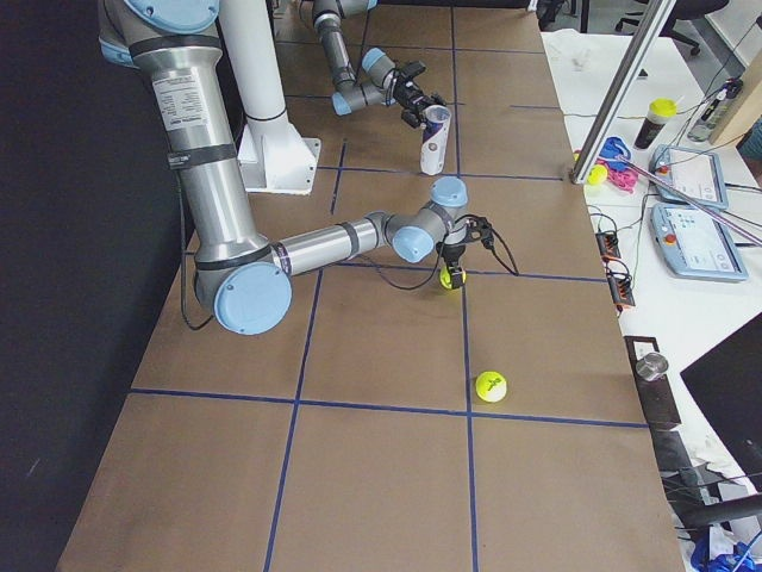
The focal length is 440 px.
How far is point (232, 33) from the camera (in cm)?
107.8
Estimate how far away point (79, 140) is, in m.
0.90
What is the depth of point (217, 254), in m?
0.64
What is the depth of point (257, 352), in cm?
109.2
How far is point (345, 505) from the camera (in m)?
0.90
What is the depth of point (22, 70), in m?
0.74
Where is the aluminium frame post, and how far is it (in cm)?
(654, 19), 101.9 cm
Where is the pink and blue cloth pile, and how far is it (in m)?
(616, 154), 1.642 m
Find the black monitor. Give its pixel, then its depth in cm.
(728, 379), 87.8 cm
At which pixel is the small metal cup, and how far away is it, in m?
(650, 367), 1.079 m
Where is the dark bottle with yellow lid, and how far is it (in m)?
(660, 110), 1.563 m
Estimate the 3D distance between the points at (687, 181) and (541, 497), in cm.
163.3
